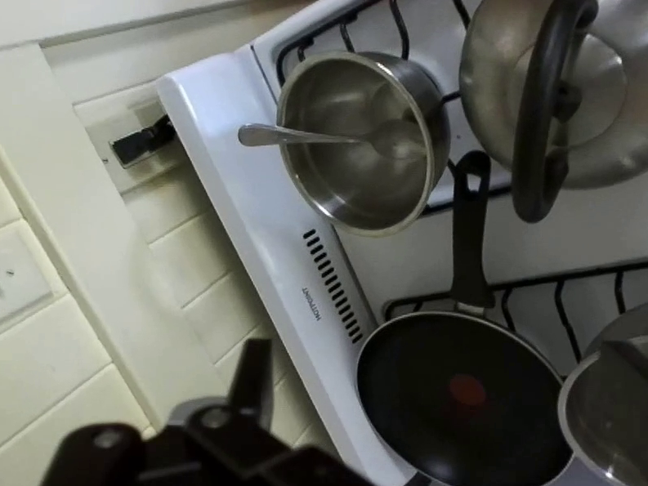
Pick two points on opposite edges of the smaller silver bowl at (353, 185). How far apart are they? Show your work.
Real span ≈ 16.3 cm
Opposite edges: (306, 199), (420, 66)
Span in the image = √((420 - 306)² + (199 - 66)²) = 175 px
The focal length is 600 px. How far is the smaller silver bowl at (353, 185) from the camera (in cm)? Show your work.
Distance = focal length × real span / span in the image = 600 × 16.3 / 175 = 55.9 cm
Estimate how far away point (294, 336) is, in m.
0.69
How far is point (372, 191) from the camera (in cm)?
60.4
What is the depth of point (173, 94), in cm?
61.9
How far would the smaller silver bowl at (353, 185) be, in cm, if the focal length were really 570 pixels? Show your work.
Distance = focal length × real span / span in the image = 570 × 16.3 / 175 = 53.1 cm
